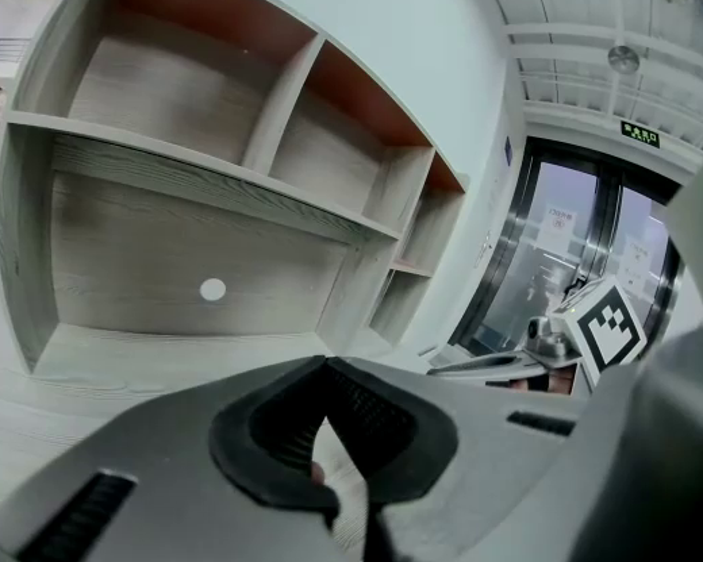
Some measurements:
Which of these is closer to the viewer: the spot at pixel 206,256 or the spot at pixel 258,127? -> spot at pixel 258,127
Of the two, the spot at pixel 381,119 and the spot at pixel 458,200, which one is farther back? -> spot at pixel 458,200
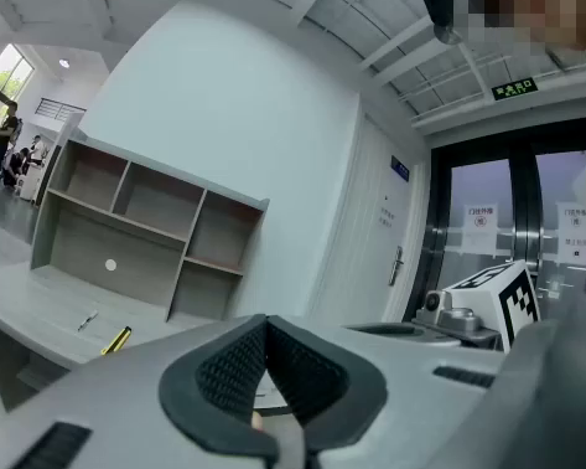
Which of these is closer to the viewer: the spot at pixel 275,256 or the spot at pixel 372,215? -> spot at pixel 275,256
Of the two, the spot at pixel 108,331 and the spot at pixel 200,58, which one is farther back? -> spot at pixel 200,58
